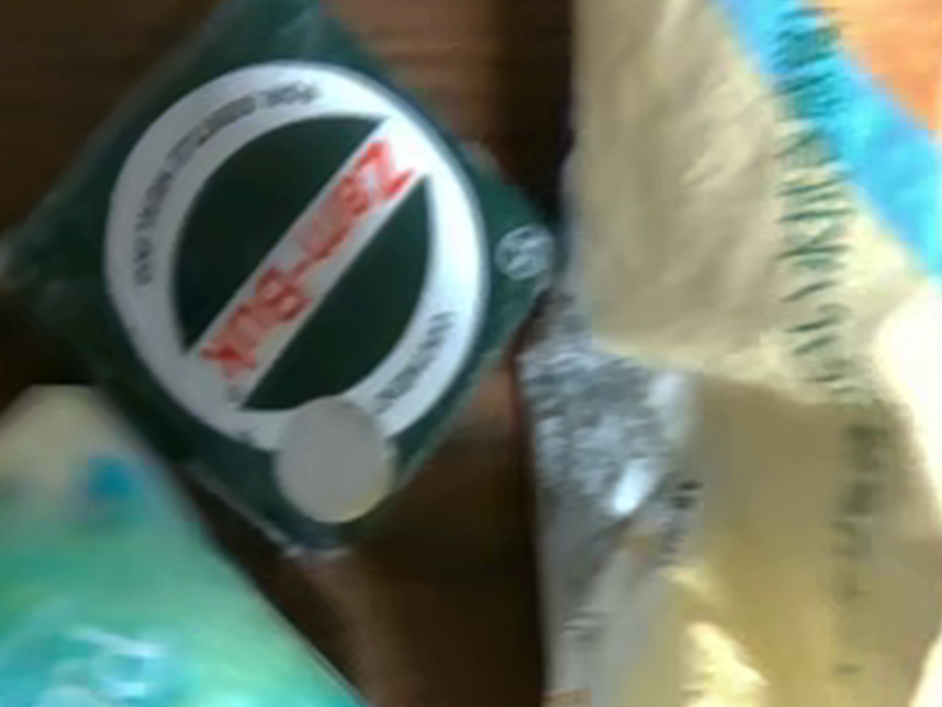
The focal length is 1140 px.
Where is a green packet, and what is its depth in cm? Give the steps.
Location: (278, 253)
Edge pixels: (123, 106), (451, 416)
Apparent size = sqrt((451 - 123)**2 + (416 - 106)**2) = 451 px
Physical size ~ 6.1 cm
Depth = focal length * physical size / apparent size = 1140 * 6.1 / 451 = 15.4 cm
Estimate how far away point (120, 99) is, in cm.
17.2
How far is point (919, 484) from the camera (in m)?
0.130
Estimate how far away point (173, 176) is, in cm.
14.9
